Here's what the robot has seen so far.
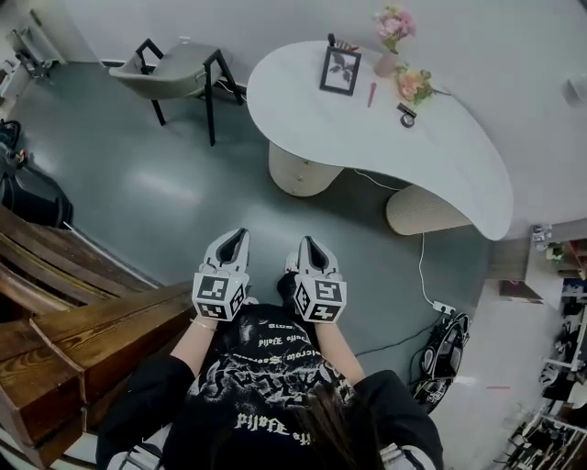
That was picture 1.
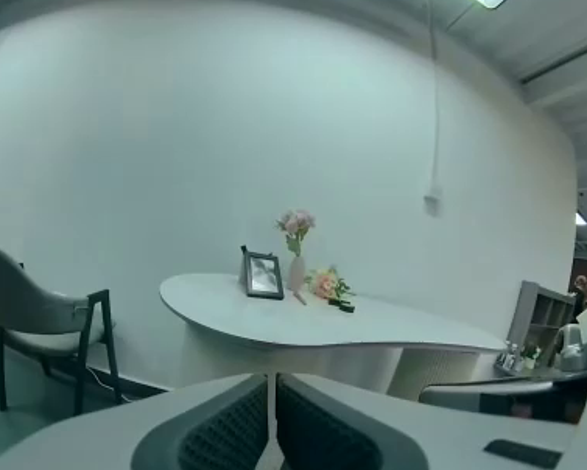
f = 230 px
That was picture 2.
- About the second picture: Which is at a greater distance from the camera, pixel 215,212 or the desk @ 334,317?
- pixel 215,212
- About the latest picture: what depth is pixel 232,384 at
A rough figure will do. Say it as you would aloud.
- nine centimetres
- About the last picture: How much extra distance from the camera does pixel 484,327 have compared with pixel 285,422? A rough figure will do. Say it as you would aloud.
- one hundred fourteen centimetres
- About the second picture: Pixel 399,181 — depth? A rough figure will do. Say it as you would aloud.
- one hundred fifteen centimetres
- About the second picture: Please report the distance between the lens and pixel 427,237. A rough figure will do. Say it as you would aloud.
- one hundred seventeen centimetres
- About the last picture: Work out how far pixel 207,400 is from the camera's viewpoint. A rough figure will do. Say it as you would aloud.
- seven centimetres
